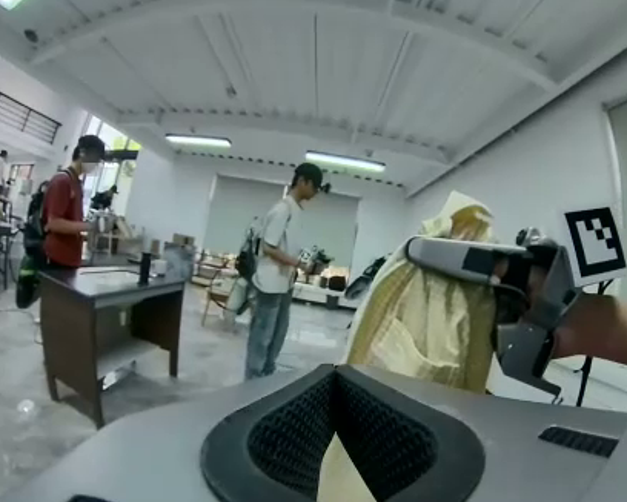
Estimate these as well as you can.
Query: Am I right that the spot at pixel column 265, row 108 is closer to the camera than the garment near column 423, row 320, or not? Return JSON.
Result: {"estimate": false}
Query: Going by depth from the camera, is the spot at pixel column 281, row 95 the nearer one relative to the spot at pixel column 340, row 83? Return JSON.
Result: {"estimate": false}
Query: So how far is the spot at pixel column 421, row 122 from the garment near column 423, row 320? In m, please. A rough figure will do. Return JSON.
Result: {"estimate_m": 3.1}
